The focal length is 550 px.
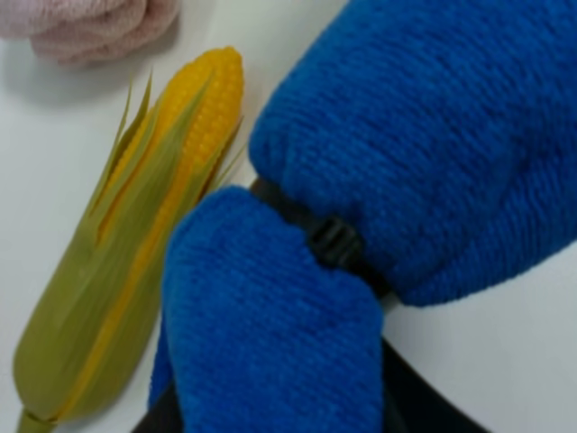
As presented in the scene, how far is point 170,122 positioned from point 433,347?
0.480 ft

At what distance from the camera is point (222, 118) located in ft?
0.791

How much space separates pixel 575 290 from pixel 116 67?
25.6 centimetres

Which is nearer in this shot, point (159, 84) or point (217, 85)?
point (217, 85)

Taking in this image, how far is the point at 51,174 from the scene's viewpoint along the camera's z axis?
30.9 centimetres

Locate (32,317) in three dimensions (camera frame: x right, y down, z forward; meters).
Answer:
(-0.111, 0.046, 0.241)

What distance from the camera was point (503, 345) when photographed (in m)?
0.223

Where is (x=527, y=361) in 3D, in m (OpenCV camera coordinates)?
(0.095, 0.059, 0.220)

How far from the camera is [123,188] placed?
238 mm

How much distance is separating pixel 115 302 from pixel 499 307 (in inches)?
6.31

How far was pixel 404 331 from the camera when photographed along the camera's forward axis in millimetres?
235

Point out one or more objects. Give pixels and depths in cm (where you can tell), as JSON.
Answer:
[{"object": "corn cob", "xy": [172, 189], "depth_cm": 23.8}, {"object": "black band", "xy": [329, 238]}]

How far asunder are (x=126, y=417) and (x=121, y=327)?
5.6cm

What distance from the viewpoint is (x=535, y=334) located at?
8.70 inches

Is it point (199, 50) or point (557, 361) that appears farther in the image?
point (199, 50)

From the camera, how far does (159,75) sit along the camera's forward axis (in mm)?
301

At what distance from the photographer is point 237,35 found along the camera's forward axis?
0.955 feet
